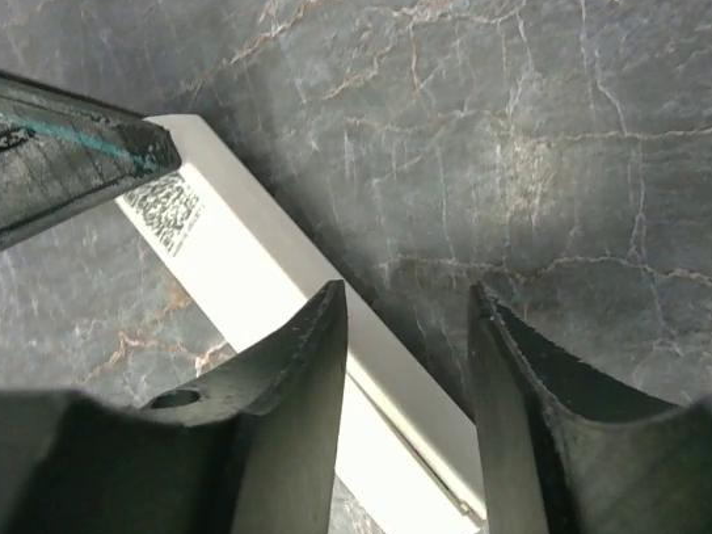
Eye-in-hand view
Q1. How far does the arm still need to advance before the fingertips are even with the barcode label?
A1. 0.035 m

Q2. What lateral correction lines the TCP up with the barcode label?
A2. 0.075 m left

